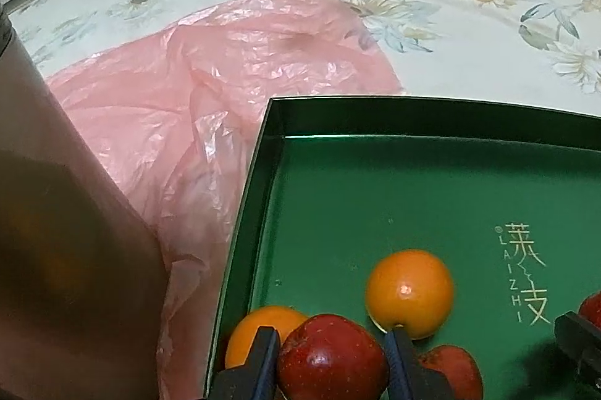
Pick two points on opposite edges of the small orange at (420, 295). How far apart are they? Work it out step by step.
Physical span ≈ 3.6 cm
Edge pixels: (368, 279), (452, 305)
Apparent span = √((452 - 368)² + (305 - 279)²) = 88 px
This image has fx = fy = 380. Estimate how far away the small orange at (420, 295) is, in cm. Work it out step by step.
Distance = focal length × physical span / apparent span = 380 × 3.6 / 88 = 15.5 cm
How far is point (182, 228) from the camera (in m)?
0.192
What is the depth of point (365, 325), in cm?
17.0
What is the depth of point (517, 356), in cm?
15.6
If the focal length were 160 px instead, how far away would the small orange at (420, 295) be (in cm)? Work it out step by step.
Distance = focal length × physical span / apparent span = 160 × 3.6 / 88 = 6.5 cm
